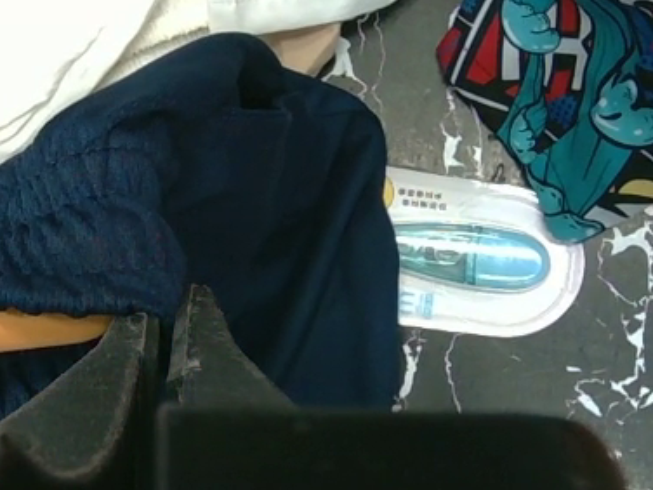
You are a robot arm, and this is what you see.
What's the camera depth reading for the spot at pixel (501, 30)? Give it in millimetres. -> 348 millimetres
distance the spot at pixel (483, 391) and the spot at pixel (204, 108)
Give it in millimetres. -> 239 millimetres
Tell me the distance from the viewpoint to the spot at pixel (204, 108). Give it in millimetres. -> 183 millimetres
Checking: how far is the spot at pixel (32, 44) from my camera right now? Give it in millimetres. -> 341 millimetres
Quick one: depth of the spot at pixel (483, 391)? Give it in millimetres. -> 373 millimetres
